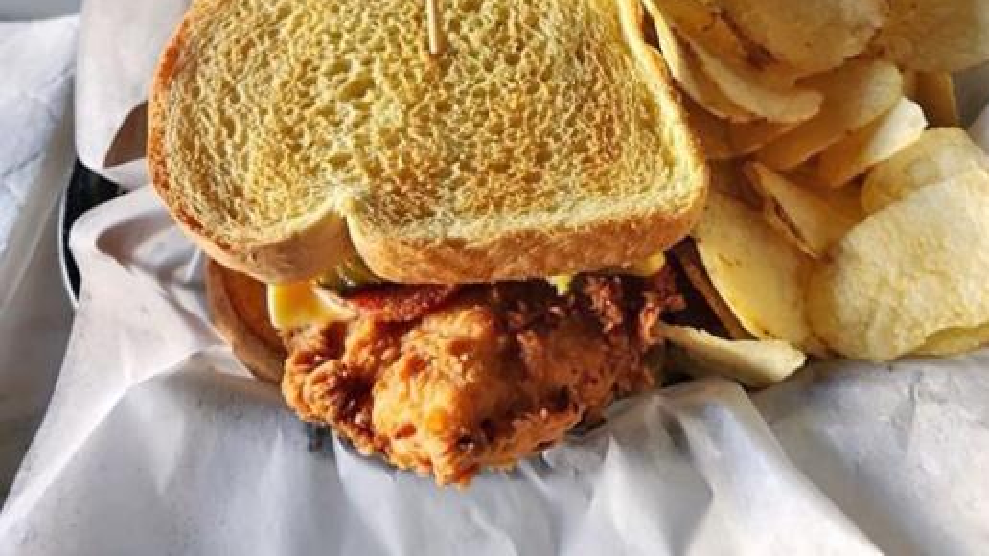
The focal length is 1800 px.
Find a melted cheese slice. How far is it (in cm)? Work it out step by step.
Location: (330, 311)
Endpoints: (269, 311), (664, 265)
Apparent size = sqrt((664 - 269)^2 + (311 - 265)^2) = 398 px
Physical size ≈ 8.9 cm
Depth = focal length * physical size / apparent size = 1800 * 8.9 / 398 = 40.3 cm
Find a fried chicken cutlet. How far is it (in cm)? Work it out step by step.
Location: (478, 369)
Endpoints: (286, 399), (658, 338)
Apparent size = sqrt((658 - 286)^2 + (399 - 338)^2) = 377 px
Physical size ≈ 8.0 cm
Depth = focal length * physical size / apparent size = 1800 * 8.0 / 377 = 38.2 cm
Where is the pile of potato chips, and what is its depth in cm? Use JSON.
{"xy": [840, 117], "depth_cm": 41.6}
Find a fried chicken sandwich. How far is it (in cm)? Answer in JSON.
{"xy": [432, 183], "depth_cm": 39.7}
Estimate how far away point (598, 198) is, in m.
0.40
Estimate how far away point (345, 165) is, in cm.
39.9
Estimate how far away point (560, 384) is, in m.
0.38
